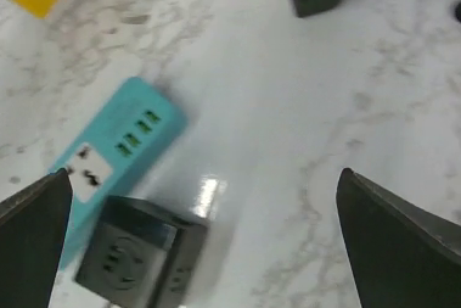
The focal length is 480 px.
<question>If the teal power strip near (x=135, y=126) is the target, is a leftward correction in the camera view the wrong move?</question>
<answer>no</answer>
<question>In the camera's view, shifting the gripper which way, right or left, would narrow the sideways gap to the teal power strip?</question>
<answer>left</answer>
